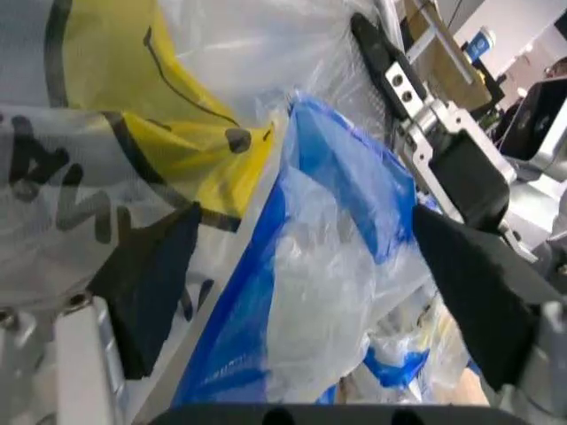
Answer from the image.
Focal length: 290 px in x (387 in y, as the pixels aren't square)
### So which is further, the surface at 360,200 or the surface at 478,182?
The surface at 478,182.

### Camera distance of the surface at 365,171? Use millimeters. A rough figure will do.
132 mm.

### The surface at 431,134 is how far from the surface at 386,181? Use millimeters. A rough figure will do.
66 mm.

### Has the surface at 386,181 got more than 80 mm of space between it and the camera? True or false?
True.

### What's the distance to the surface at 499,164 from the camera position? Use millimeters. A rough figure will do.
159 mm.

### Please give distance of the surface at 360,200 from the surface at 499,164. Use millimeters. A rough figure will do.
91 mm.

